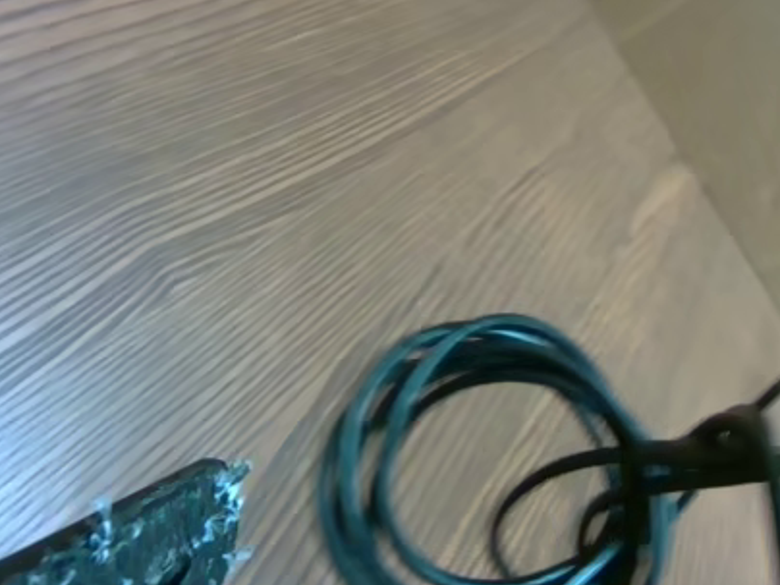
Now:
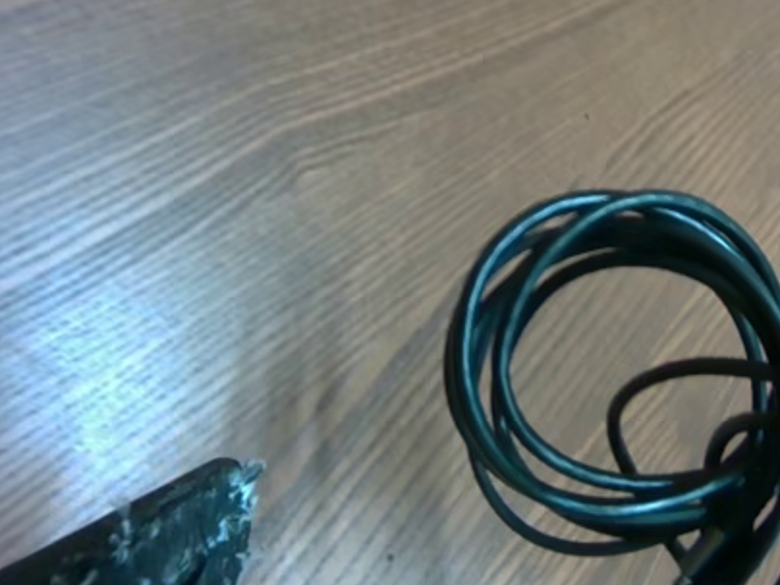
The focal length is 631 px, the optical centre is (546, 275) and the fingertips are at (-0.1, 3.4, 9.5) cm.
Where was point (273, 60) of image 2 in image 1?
[136, 182]
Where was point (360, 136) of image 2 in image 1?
[228, 243]
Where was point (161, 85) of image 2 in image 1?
[21, 217]
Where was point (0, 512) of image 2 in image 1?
out of view
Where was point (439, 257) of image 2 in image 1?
[315, 348]
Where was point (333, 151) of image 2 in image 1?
[202, 261]
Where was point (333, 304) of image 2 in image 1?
[215, 406]
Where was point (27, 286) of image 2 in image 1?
out of view
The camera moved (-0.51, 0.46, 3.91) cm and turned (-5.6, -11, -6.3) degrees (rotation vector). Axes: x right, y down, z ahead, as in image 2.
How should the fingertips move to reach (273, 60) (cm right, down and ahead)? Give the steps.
In image 1: (136, 182)
Lens distortion: small
With the camera's turn undone = (136, 182) rotated by (5.6, 11, 6.3) degrees = (299, 95)
Disparity in y = 95 − 60 = 35 px
Pixels from centre = 95 − 275 = -180 px
Depth = (focal length × move down − pixels from centre × move ahead) ÷ disparity = (631 × 0.46 − (-180) × 3.91) ÷ 35 = (290.26 − (-703.8)) ÷ 35 = 994.06 ÷ 35 = 28.4 cm
Right of the camera = (x − centre x) × depth ÷ focal length = (273 − 546) × 28.4 ÷ 631 = -12.3 cm
Down from the camera = (y − centre y) × depth ÷ focal length = (60 − 275) × 28.4 ÷ 631 = -9.7 cm
From the fingertips = (right, down, depth) − fingertips = (-12.3, -9.7, 28.4) − (-0.1, 3.4, 9.5) = (-12.2, -13.1, 18.9) cm
Between the fingers? no
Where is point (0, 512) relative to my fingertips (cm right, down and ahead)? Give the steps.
In image 1: out of view, so can't triangulate
Estimated depth ≈ 19.8 cm
Right of the camera ≈ -17.4 cm
Down from the camera ≈ 7.6 cm
From the fingertips = (right, down, depth) − fingertips = (-17.4, 7.6, 19.8) − (-0.1, 3.4, 9.5) = (-17.3, 4.2, 10.3) cm
Between the fingers? no
